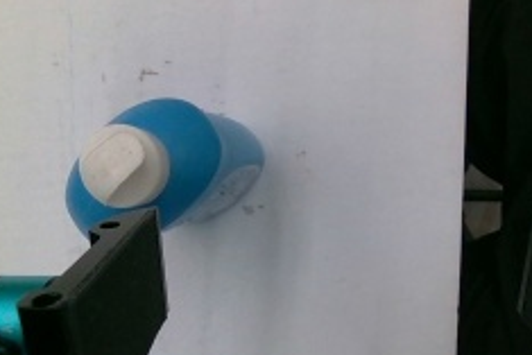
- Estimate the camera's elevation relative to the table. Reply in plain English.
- It's 381 millimetres up.
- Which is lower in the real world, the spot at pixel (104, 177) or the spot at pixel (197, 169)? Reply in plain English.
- It's the spot at pixel (197, 169).
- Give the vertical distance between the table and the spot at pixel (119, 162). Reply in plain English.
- Its height is 193 millimetres.
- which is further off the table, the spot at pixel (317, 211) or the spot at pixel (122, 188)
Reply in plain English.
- The spot at pixel (122, 188) is higher.
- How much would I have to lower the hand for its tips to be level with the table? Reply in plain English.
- The tips are 268 millimetres up.
